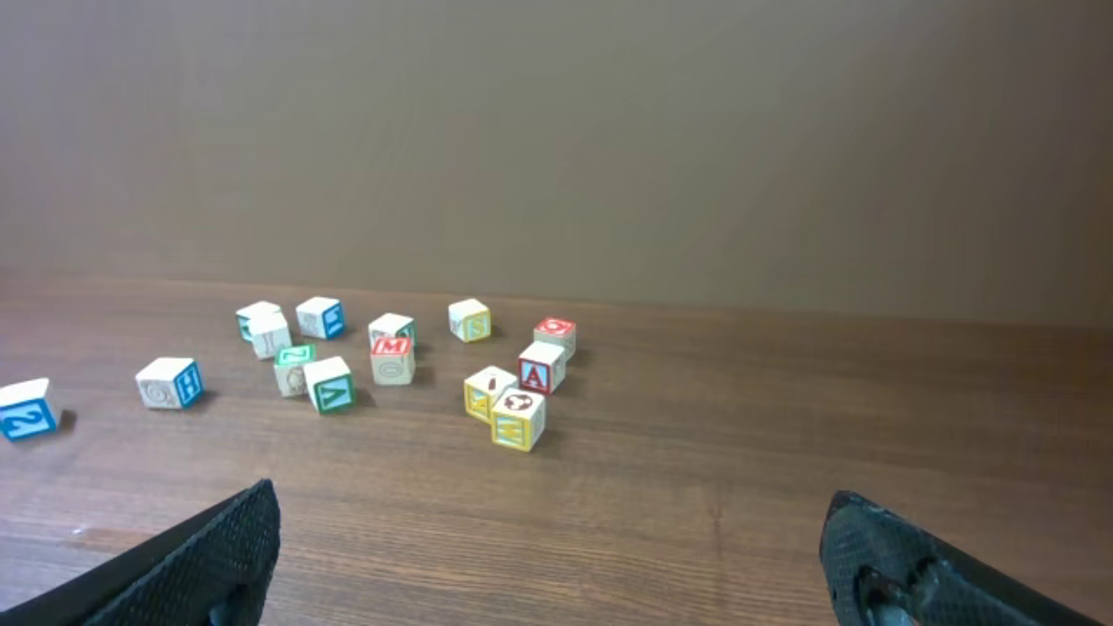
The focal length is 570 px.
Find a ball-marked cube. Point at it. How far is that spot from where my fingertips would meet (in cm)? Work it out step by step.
Where the fingertips would meet: at (549, 518), depth ~ 9.5 cm
Ball-marked cube: at (519, 407), depth ~ 39.8 cm
Ahead = object depth - fingertip depth = 39.8 - 9.5 = 30.3 cm
Right of the fingertips ~ -2.2 cm
Down from the fingertips ~ 3.3 cm
Total distance = sqrt(ahead**2 + right**2 + down**2) = sqrt(30.3**2 + (-2.2)**2 + 3.3**2) = 30.6 cm
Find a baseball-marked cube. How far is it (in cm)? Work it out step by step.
Pixel: (484, 385)
Edge pixels: (468, 413), (501, 370)
Apparent size = sqrt((501 - 468)**2 + (413 - 370)**2) = 54 px
Real size ~ 4.2 cm
Depth = focal length * real size / apparent size = 570 * 4.2 / 54 = 44.3 cm
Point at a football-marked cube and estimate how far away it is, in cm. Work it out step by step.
Pixel: (171, 388)
Edge pixels: (169, 359), (169, 407)
Apparent size = 407 - 359 = 48 px
Real size ~ 3.8 cm
Depth = focal length * real size / apparent size = 570 * 3.8 / 48 = 45.1 cm
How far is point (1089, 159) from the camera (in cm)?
51.9
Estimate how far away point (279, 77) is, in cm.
58.0
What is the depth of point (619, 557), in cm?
31.6
